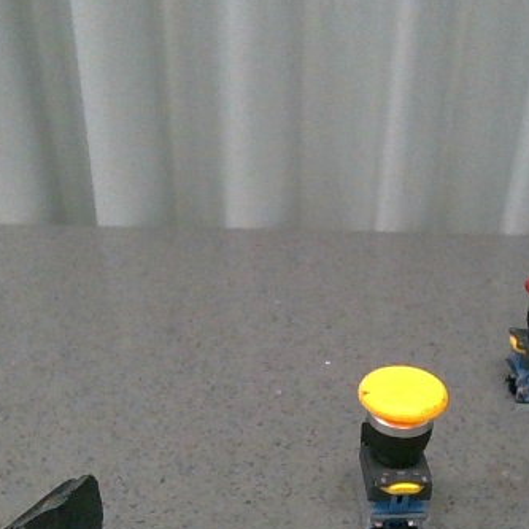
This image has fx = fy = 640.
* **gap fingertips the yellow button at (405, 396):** 173 millimeters
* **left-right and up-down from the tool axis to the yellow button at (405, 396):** right by 38 millimeters and down by 83 millimeters
